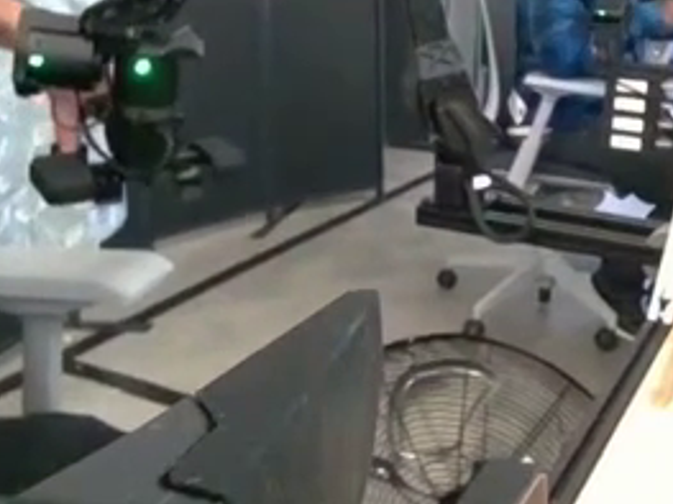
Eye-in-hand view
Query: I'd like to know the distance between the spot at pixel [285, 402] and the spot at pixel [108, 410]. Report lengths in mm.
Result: 2128 millimetres.
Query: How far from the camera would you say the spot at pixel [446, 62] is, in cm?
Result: 78.0 centimetres.
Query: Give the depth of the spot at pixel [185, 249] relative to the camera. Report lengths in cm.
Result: 305.9 centimetres.
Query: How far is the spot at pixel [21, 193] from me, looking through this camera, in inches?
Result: 90.6 inches.
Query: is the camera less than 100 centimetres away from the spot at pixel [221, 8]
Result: No.
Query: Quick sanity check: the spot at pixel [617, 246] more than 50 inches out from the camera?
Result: No.
